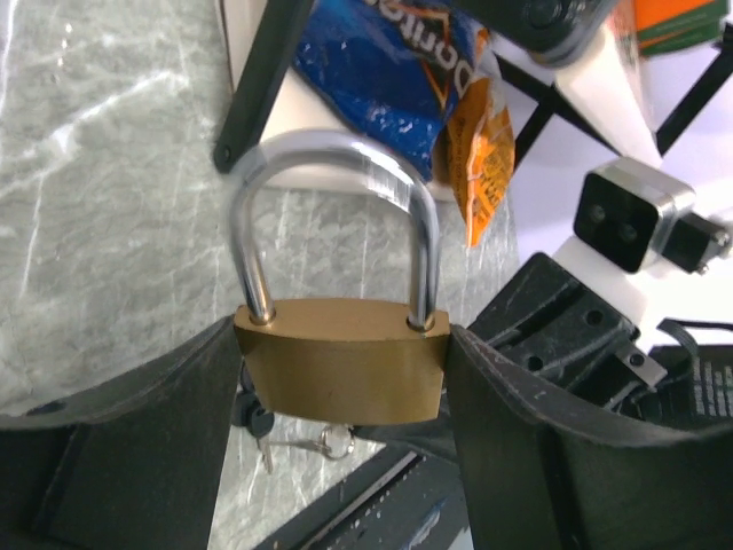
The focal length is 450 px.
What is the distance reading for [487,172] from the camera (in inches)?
20.17

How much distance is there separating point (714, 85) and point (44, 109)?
2.115ft

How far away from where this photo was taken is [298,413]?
141 mm

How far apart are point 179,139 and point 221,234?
64 mm

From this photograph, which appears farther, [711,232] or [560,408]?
[711,232]

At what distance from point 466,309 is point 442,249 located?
0.321ft

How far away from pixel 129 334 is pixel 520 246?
2.338 feet

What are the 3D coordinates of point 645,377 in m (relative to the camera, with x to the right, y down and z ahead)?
(0.119, 0.042, 0.188)

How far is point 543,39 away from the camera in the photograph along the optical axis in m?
0.160

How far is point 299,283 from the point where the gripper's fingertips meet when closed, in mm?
208

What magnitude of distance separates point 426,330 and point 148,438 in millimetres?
78

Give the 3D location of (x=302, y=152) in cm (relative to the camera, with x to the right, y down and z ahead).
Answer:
(-1.5, -3.0, 10.9)

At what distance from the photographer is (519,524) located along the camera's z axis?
77 mm

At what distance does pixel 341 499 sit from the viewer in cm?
37.8

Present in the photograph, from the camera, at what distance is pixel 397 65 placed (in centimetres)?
36.2

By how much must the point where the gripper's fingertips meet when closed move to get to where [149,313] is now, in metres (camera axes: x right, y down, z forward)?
(-0.117, 0.003, 0.105)

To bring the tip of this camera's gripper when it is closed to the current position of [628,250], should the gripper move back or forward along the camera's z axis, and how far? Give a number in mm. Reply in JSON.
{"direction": "forward", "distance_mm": 58}

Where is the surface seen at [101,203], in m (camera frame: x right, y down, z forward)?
(-0.141, -0.040, 0.237)

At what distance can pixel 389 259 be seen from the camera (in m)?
0.459

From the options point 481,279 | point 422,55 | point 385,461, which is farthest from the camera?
point 481,279

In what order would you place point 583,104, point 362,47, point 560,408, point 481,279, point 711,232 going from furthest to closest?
1. point 481,279
2. point 362,47
3. point 583,104
4. point 711,232
5. point 560,408

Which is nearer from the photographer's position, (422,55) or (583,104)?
(583,104)

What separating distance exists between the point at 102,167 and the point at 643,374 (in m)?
0.283

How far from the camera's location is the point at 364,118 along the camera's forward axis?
0.361 meters

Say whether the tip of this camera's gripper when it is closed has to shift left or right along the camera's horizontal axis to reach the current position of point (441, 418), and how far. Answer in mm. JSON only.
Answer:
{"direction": "right", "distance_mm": 39}

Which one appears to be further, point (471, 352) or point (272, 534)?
point (272, 534)

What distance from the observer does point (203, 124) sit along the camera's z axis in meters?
0.292
